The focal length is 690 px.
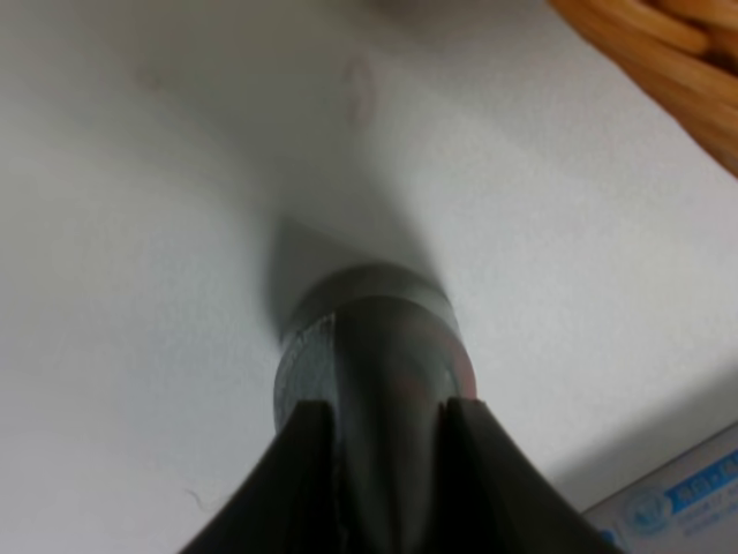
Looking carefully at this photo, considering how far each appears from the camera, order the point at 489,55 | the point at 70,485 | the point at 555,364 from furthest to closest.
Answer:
the point at 555,364, the point at 489,55, the point at 70,485

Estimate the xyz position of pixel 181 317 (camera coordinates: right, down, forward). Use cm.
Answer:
(-4.8, 1.0, 18.3)

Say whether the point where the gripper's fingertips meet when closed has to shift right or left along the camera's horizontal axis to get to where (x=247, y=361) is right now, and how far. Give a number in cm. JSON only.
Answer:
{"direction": "left", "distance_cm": 3.7}

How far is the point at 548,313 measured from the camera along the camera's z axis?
0.186 metres

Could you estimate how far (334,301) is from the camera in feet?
0.594

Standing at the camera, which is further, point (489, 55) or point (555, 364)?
point (555, 364)

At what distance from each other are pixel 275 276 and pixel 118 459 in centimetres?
7.8

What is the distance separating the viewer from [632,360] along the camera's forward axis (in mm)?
192

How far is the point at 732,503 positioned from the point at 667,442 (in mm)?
16

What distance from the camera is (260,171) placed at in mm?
170

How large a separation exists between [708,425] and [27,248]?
0.190m

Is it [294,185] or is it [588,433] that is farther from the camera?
[588,433]

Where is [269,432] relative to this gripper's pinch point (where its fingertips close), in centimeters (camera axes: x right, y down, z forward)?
(-3.2, 1.2, 7.6)

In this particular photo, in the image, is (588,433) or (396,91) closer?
(396,91)

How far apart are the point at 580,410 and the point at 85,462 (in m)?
0.141

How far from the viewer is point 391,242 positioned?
0.178 metres

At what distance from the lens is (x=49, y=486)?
89 millimetres

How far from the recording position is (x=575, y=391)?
0.195 meters

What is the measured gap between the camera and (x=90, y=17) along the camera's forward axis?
0.515 ft

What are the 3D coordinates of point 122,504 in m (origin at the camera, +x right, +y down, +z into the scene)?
(-0.039, 0.036, 0.112)

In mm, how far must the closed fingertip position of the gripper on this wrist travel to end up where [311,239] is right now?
73

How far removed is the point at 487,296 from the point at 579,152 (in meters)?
0.043

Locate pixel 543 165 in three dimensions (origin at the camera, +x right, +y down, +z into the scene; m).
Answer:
(0.044, -0.029, 0.173)

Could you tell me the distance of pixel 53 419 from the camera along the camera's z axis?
19.1 centimetres

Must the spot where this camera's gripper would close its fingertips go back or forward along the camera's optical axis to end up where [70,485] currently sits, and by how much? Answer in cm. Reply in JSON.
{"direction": "back", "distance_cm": 2.5}

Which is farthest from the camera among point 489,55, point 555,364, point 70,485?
point 555,364

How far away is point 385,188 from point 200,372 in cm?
7.1
